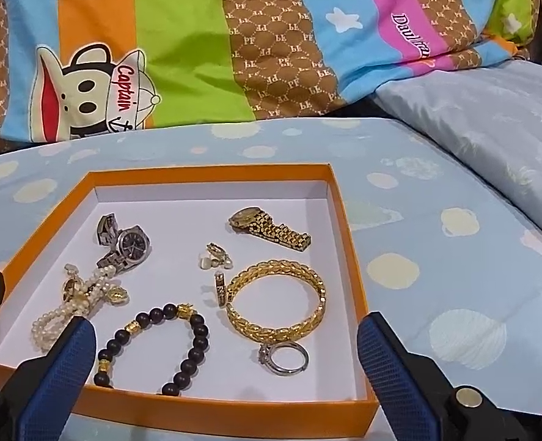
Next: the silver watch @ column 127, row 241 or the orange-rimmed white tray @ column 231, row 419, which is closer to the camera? the orange-rimmed white tray
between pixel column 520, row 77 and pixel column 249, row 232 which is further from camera pixel column 520, row 77
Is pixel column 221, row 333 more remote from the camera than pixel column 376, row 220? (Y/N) N
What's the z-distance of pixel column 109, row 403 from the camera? 137 mm
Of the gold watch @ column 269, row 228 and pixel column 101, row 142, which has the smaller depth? the gold watch @ column 269, row 228
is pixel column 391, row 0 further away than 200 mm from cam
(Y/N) Y
